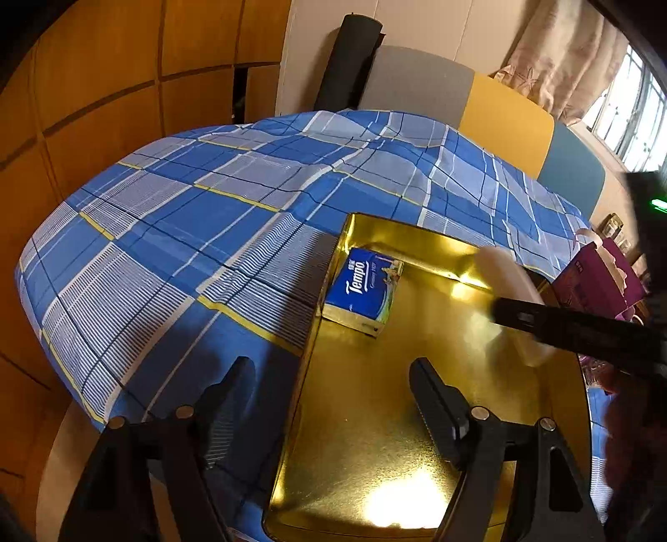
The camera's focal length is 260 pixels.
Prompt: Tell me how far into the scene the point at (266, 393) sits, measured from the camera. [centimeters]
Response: 17.4 cm

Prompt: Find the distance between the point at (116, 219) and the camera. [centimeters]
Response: 26.5 cm

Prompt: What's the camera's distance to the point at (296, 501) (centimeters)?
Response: 12.6 cm

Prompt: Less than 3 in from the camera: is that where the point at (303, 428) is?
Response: no

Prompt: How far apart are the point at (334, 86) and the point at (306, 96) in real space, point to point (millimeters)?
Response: 299 mm

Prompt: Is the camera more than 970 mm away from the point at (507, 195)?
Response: no

